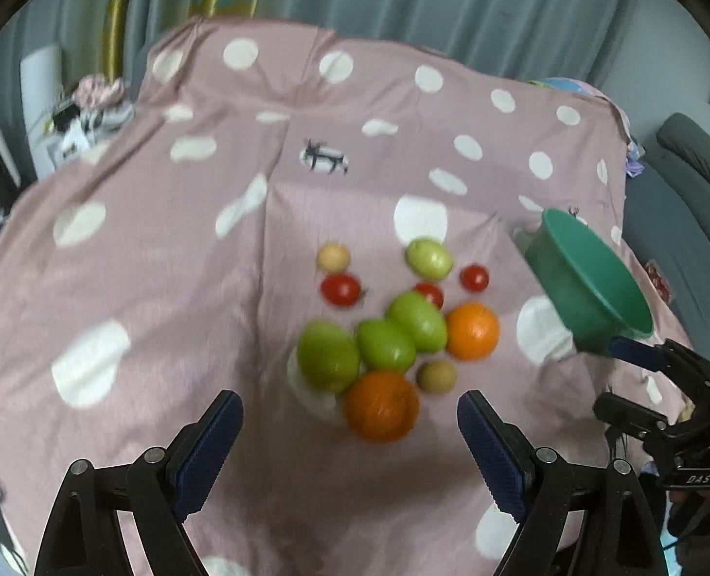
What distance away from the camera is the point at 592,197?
1.789ft

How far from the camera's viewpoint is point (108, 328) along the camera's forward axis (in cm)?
15.9

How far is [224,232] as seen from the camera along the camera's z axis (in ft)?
0.805

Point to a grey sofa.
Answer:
[695,172]

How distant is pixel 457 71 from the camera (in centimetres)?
53.4

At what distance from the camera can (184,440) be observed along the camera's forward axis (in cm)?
7.0

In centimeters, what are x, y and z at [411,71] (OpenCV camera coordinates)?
(11.9, -46.2, 50.7)

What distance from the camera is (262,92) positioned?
1.533 feet

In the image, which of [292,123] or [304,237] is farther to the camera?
[292,123]

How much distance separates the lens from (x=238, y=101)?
1.517ft

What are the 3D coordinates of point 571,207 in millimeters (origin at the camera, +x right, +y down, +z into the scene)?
(516, -204, 565)

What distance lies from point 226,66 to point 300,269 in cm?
49.0

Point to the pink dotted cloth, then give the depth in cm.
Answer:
(159, 280), 20.1 cm

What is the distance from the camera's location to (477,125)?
0.561 meters

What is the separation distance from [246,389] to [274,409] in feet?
0.072

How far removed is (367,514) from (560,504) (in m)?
0.116

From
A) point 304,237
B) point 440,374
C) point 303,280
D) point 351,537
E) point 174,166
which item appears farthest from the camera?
point 174,166

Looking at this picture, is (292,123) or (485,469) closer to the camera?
(485,469)

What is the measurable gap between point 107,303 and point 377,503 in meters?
0.233
